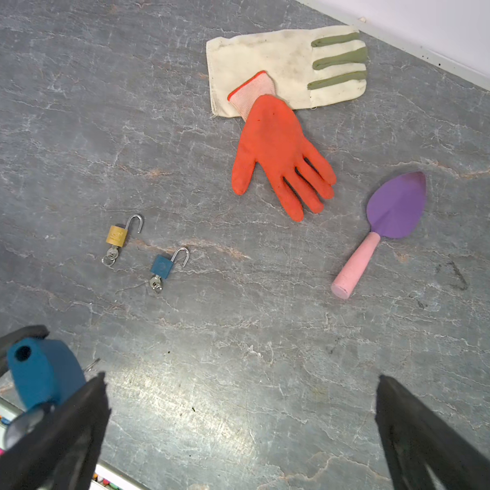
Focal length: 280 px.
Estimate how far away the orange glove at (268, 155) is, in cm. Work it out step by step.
Real size ≈ 12.1 cm
Edges: (232, 181), (302, 133)
Apparent size = √((302 - 232)² + (181 - 133)²) = 85 px
Depth = focal length · real size / apparent size = 280 · 12.1 / 85 = 39.9 cm
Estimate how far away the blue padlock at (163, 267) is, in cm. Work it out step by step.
Real size ≈ 6.6 cm
Edges: (149, 283), (183, 247)
Apparent size = √((183 - 149)² + (283 - 247)²) = 50 px
Depth = focal length · real size / apparent size = 280 · 6.6 / 50 = 37.0 cm
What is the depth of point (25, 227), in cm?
39.5
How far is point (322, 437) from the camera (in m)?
0.355
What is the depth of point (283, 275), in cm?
38.9
